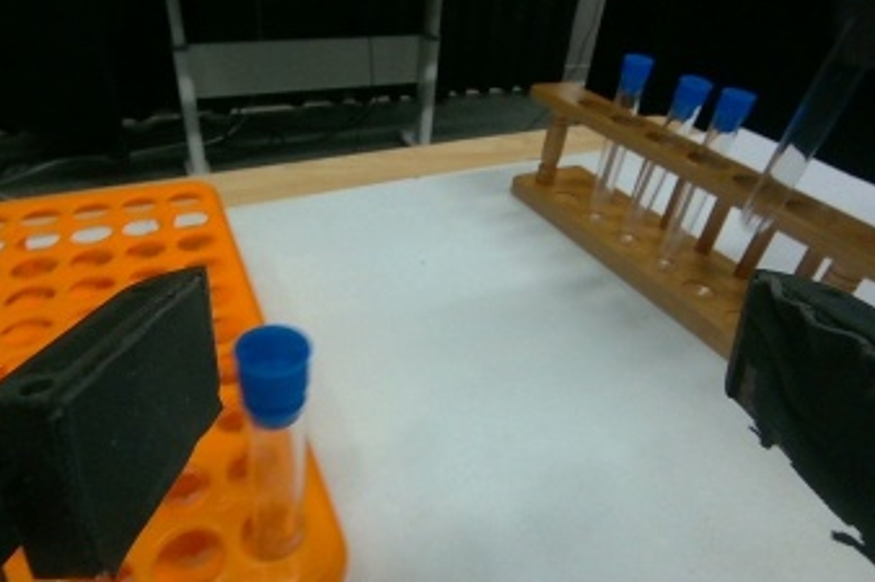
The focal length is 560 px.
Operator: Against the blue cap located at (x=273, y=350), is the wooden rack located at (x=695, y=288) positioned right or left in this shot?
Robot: right
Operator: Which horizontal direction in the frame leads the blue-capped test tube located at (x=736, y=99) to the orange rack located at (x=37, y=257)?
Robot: left
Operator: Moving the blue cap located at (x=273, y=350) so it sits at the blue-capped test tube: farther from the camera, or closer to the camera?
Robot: farther
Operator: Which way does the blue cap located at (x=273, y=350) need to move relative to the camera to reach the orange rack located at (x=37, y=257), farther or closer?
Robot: farther
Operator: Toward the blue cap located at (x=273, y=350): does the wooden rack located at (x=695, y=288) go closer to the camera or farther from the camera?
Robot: closer
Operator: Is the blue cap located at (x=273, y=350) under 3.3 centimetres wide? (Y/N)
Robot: Y
